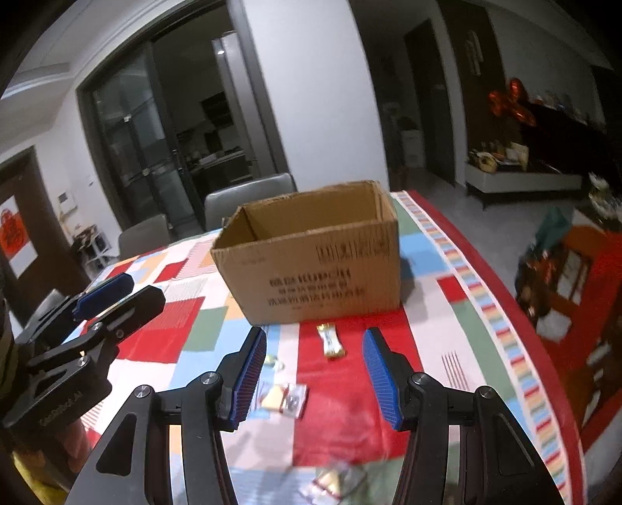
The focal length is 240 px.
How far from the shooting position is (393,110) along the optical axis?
116.31 inches

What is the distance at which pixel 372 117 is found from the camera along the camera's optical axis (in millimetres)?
1173

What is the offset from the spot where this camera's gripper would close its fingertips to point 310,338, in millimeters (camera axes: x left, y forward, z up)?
(6, 201, -64)

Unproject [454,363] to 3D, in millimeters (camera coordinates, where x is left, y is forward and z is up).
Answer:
(-171, 239, -116)

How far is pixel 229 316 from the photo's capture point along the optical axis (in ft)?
1.334

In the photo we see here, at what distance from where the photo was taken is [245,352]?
0.095 metres

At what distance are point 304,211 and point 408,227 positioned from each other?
258mm

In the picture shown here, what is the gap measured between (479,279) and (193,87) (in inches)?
160.06

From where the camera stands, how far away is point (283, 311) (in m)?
0.339

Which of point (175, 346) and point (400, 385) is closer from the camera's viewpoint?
point (400, 385)

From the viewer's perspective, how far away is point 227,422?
63mm

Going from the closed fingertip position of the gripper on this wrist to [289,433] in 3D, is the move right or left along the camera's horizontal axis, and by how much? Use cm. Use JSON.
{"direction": "left", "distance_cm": 2.9}

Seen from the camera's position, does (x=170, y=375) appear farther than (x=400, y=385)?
Yes

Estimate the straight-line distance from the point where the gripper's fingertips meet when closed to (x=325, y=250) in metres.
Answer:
0.150

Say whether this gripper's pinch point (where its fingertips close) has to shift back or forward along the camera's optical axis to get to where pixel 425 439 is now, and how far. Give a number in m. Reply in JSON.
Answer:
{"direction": "back", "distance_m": 0.080}

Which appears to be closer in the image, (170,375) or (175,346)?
(170,375)

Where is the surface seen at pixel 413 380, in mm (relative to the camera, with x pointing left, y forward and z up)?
(-36, 75, -41)

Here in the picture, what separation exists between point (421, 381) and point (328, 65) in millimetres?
1487

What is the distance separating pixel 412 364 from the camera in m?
0.257

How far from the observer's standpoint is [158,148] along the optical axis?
1330 millimetres

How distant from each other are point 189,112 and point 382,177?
3.263 metres

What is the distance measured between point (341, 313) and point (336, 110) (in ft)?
4.170

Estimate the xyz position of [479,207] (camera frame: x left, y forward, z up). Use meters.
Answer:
(-1.629, 1.915, 0.597)

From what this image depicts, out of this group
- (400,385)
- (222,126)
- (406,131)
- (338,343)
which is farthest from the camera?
(222,126)

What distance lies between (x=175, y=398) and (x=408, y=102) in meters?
3.915

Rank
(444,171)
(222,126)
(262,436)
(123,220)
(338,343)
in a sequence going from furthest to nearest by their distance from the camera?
1. (222,126)
2. (444,171)
3. (123,220)
4. (338,343)
5. (262,436)

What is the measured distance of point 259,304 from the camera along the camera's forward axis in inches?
13.15
